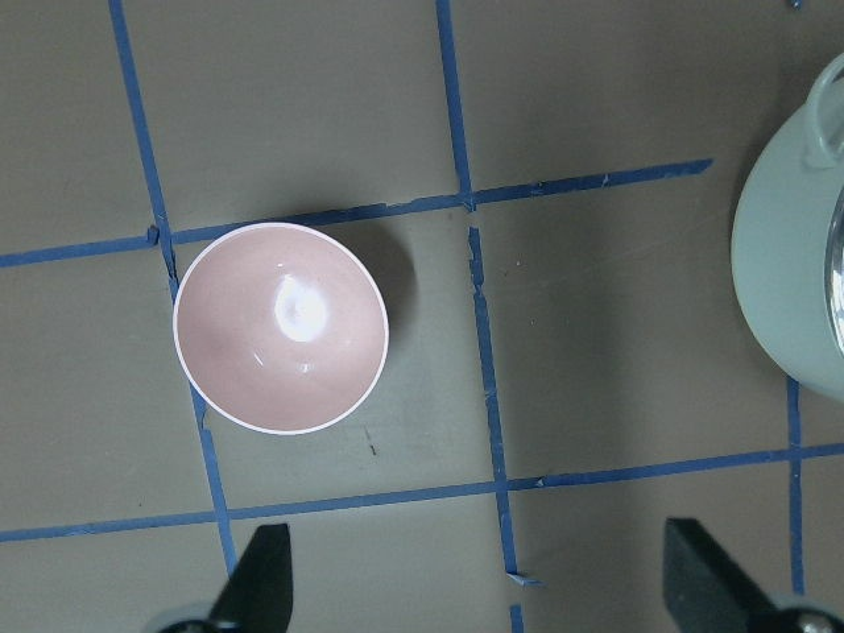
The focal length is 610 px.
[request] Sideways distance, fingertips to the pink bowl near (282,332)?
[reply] 125 millimeters left
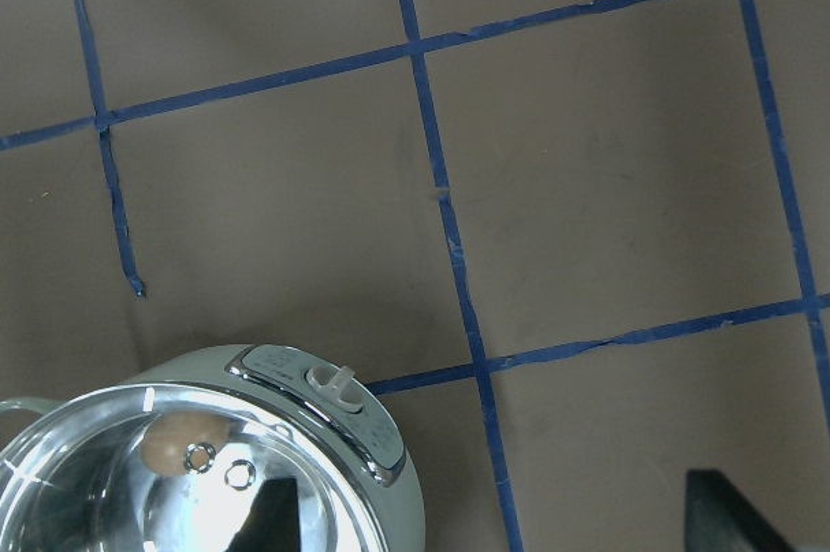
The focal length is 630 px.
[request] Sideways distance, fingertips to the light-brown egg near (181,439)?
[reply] 175 millimeters left
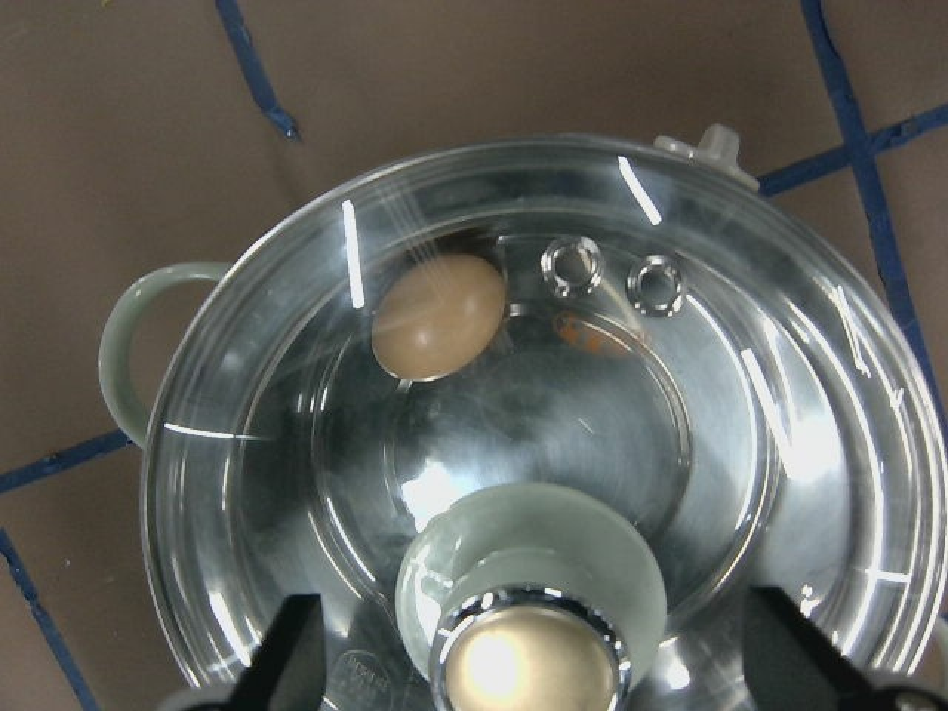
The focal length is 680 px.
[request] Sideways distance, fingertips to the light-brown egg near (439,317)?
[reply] 27 millimeters left
